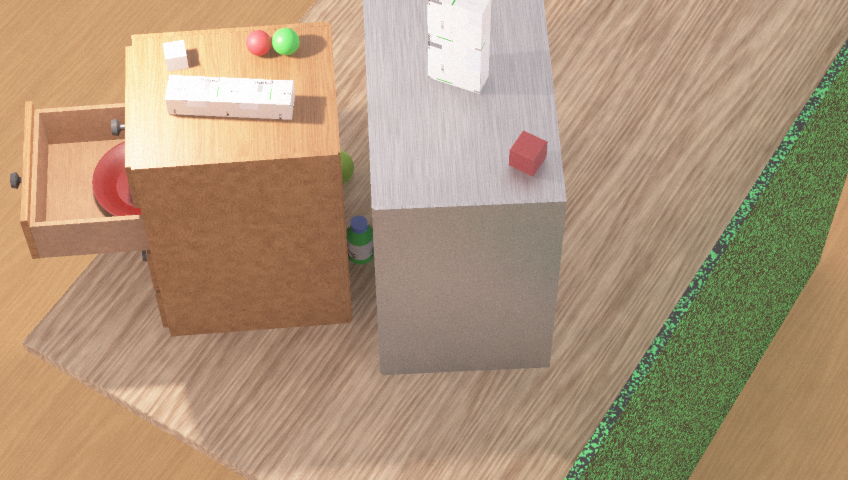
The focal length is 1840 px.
Going by depth from the camera, is the bottle at (360, 240) the nearer one relative to the cube at (528, 153)?
A. Yes
B. No
B
Going by depth from the camera, is the spot at (560, 67) the nearer one relative to the ball at (285, 41)?
A. No
B. Yes
A
Going by depth from the camera, is the box at (230, 97) the nearer one relative to the spot at (671, 83)?
A. No
B. Yes
B
